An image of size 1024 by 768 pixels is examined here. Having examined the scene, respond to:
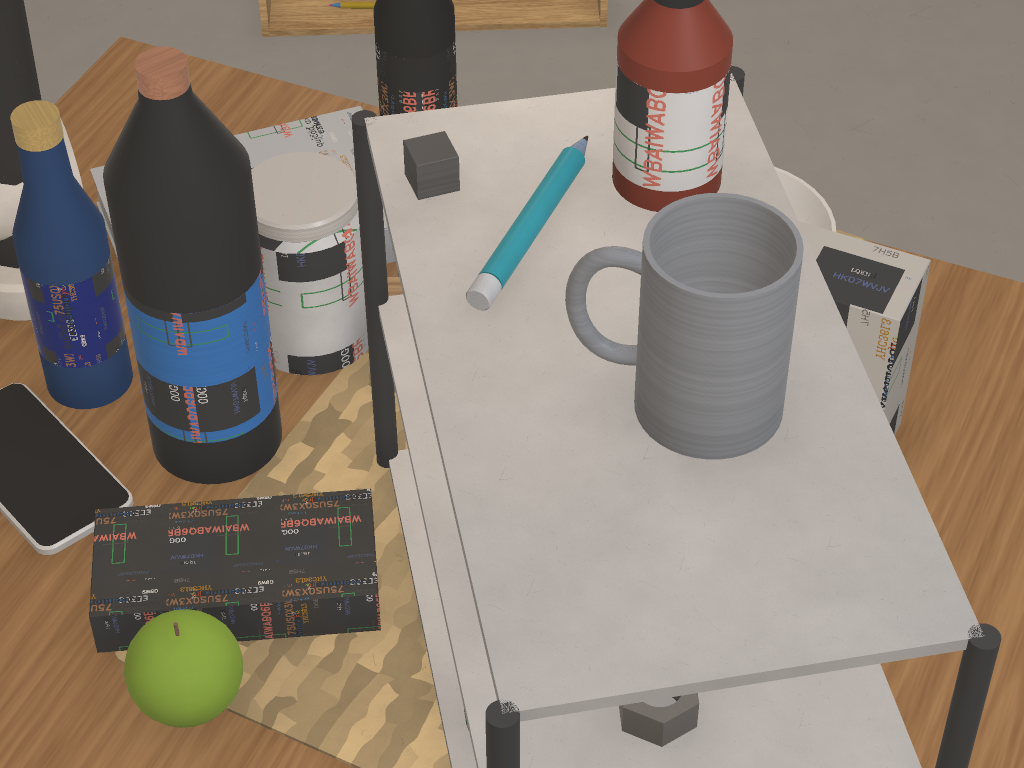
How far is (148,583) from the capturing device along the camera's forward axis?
1.266 metres

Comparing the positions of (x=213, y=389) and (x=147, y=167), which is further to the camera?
(x=213, y=389)

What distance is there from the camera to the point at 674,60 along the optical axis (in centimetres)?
105.8

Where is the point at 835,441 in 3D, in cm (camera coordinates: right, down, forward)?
(15.7, 2.8, 100.4)

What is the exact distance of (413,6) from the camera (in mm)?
1496

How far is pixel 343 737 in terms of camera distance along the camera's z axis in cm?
123.0

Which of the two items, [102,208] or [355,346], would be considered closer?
[355,346]

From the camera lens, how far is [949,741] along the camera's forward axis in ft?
3.173

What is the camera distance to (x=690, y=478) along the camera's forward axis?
0.987 metres

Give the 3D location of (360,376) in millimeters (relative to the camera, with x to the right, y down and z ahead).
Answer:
(-106, -5, 1446)

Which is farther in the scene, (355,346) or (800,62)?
(800,62)

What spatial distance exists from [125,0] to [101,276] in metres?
2.131

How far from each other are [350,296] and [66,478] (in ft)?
0.737

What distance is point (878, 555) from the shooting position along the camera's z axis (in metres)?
0.952

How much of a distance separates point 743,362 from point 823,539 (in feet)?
0.298

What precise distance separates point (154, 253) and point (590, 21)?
7.127 feet

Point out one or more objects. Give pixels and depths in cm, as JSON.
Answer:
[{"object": "cube", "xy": [431, 165], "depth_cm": 112.0}, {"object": "bottle", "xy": [193, 279], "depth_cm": 124.6}]

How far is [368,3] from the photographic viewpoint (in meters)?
3.338
